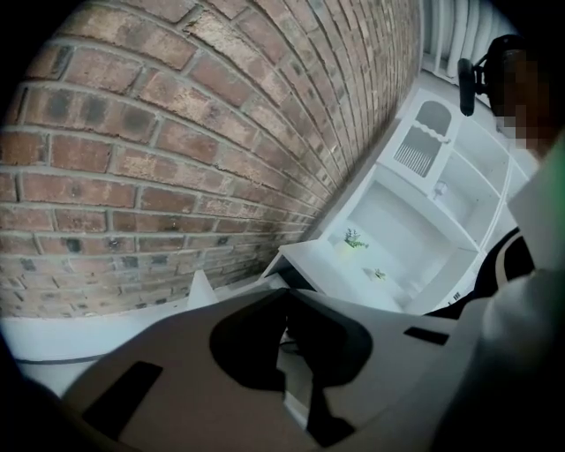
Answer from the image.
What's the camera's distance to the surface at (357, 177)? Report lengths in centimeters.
82.7 centimeters

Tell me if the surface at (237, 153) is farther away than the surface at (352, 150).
No

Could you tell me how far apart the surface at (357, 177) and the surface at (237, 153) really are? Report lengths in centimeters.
84.7 centimeters

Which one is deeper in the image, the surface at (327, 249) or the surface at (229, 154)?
The surface at (327, 249)

